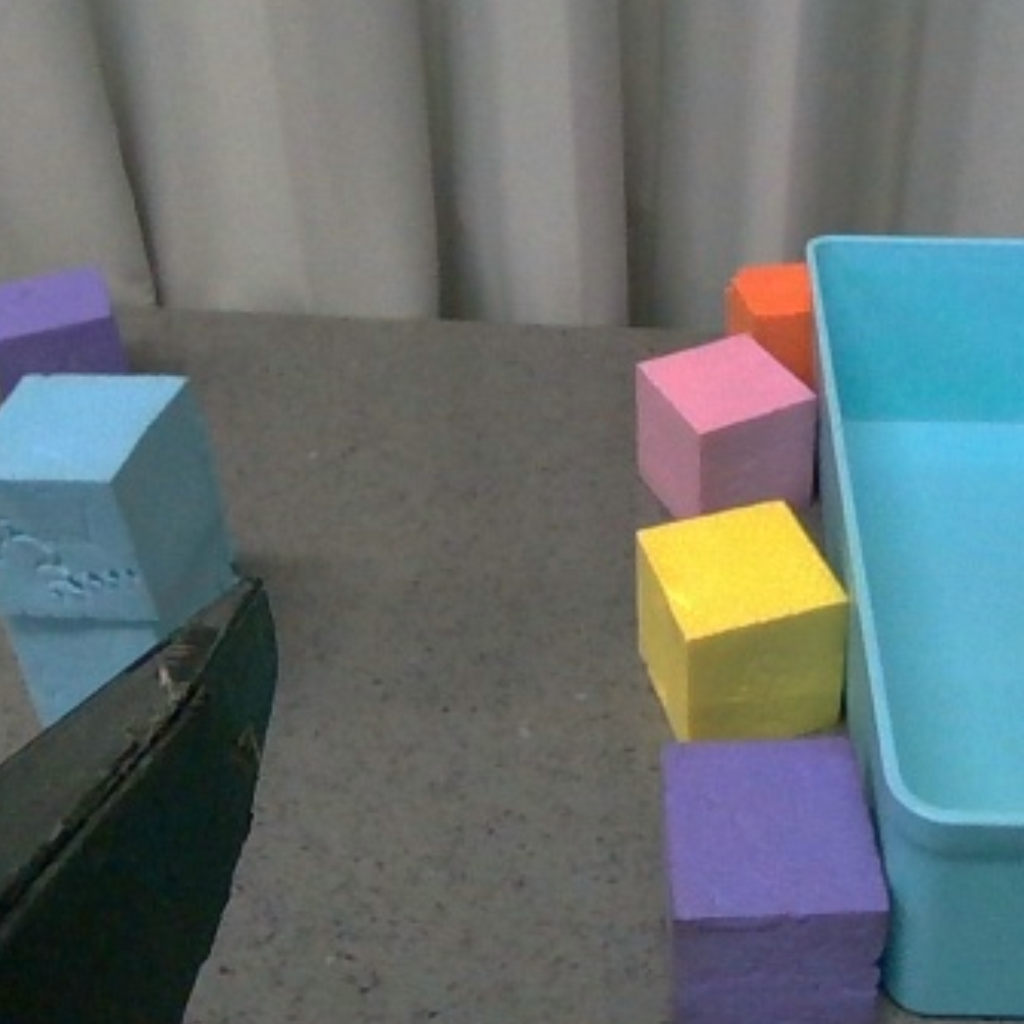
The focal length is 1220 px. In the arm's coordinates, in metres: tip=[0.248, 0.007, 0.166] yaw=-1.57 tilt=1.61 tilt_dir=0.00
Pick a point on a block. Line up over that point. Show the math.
Block: pixel (741, 600)
Going straight down, the gripper lands: below the image
Error right in the image ~ 0.017 m
Error up in the image ~ 0.248 m
Image right, in the arm's axes = (cos(yaw), sin(yaw)) = (cos(-1.57), sin(-1.57)) = (0.001, -1.000)
Image up, in the arm's axes = (-sin(yaw), cos(yaw)) = (1.000, 0.001)
Move = error right * image right + error up * image up = 0.017 * (0.001, -1.000) + 0.248 * (1.000, 0.001) = (0.248, -0.017) m
Goal = tip + move = (0.248, 0.007) + (0.248, -0.017) = (0.496, -0.010) m
Distance to move = sqrt(0.248**2 + (-0.017)**2) = 0.249 m
Lined up before moving (within 0.02 m)? 0.249 >= 0.02, so no
